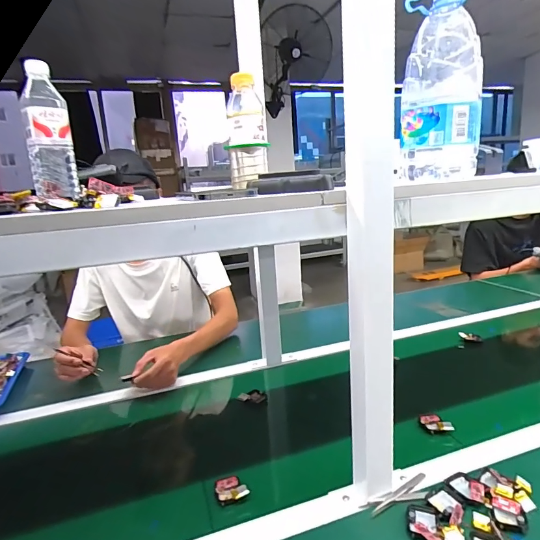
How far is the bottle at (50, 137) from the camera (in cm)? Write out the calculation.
Edges: (36, 59), (58, 198)
Physical size parallel to the image plane ≈ 22.3 cm
Apparent size = √((58 − 36)² + (198 − 59)²) = 141 px
Focal length ≈ 380 px
Depth = focal length × physical size ÷ apparent size = 380 × 22.3 ÷ 141 = 60.1 cm
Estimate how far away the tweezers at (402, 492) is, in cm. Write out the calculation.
Edges: (371, 512), (424, 478)
Physical size parallel to the image plane ≈ 8.7 cm
Apparent size = √((424 − 371)² + (512 − 478)²) = 63 px
Depth = focal length × physical size ÷ apparent size = 380 × 8.7 ÷ 63 = 52.5 cm
